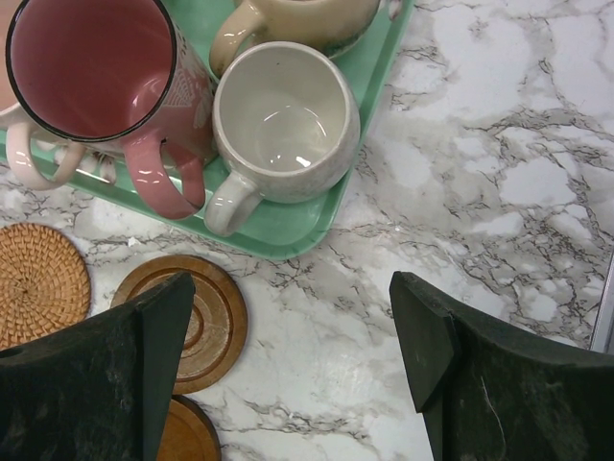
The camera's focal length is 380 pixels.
Question: How much further along its pointing direction must the tool tip go to reach the level of the cream cup @ (283, 130)?
Answer: Roughly 16.7 cm ahead of the tips.

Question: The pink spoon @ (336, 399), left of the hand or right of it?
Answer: I don't see a pink spoon.

Question: How far ahead of the fingertips is the red cup @ (91, 67), measured along the gripper's pointing direction?
Answer: 14.5 cm.

